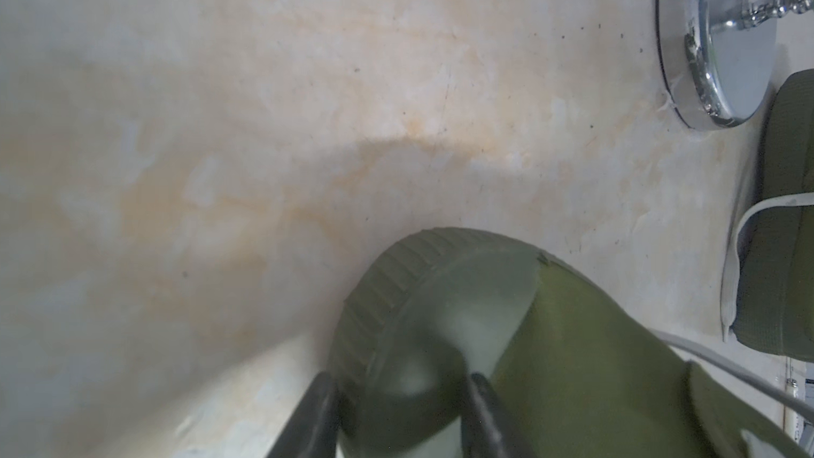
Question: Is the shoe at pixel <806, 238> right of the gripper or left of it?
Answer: right

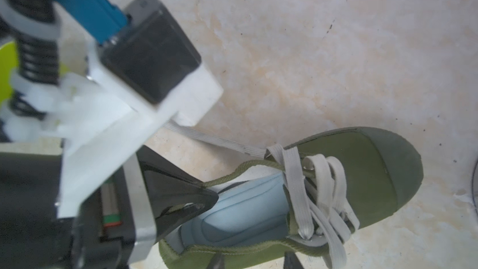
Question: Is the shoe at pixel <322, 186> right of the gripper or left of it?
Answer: right

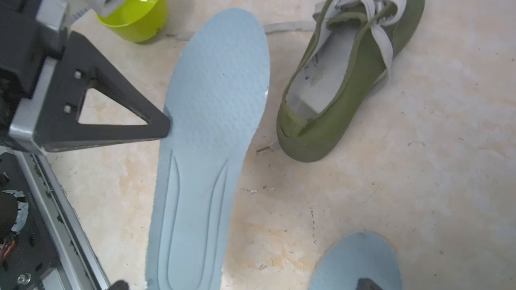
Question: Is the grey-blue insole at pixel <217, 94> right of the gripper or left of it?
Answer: left

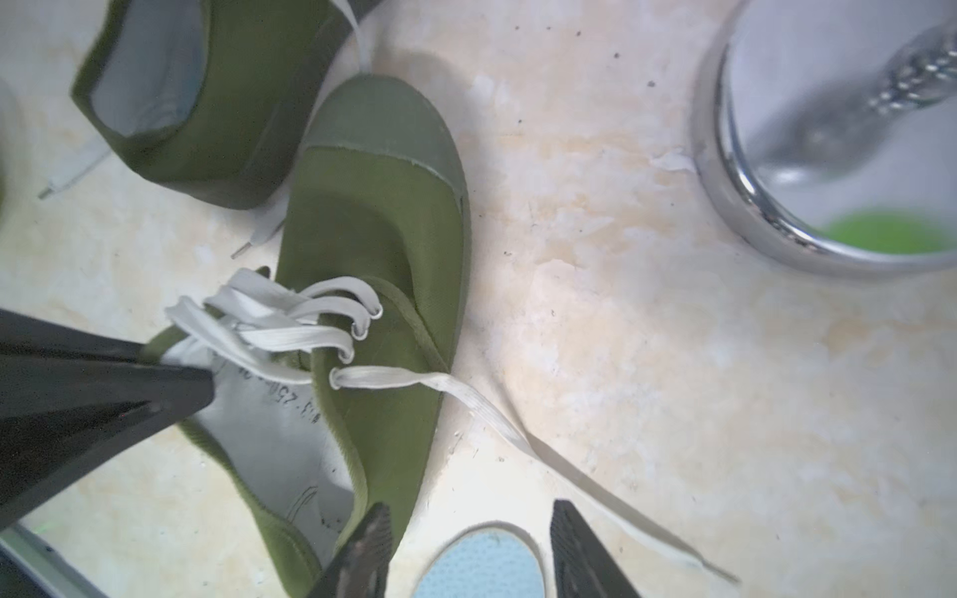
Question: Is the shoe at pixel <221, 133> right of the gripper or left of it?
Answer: left

